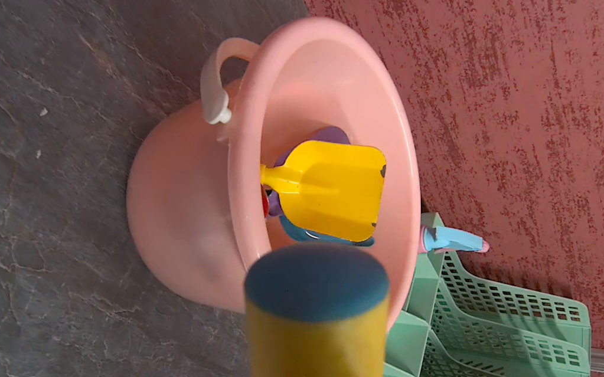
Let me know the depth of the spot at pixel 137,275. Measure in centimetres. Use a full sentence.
The spot at pixel 137,275 sits 33.9 centimeters from the camera.
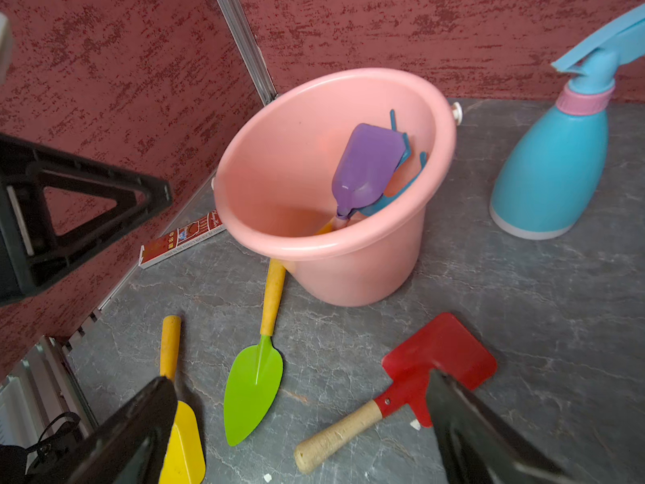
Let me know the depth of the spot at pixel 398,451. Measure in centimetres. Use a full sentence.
The spot at pixel 398,451 sits 26.8 centimeters from the camera.
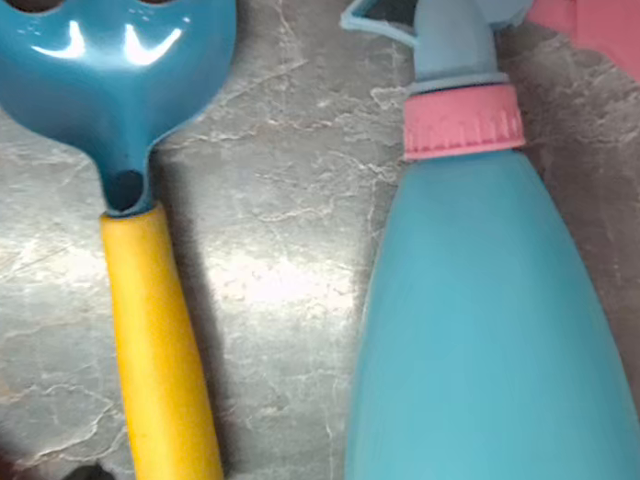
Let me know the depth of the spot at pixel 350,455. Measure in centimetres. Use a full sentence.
The spot at pixel 350,455 sits 16.6 centimeters from the camera.
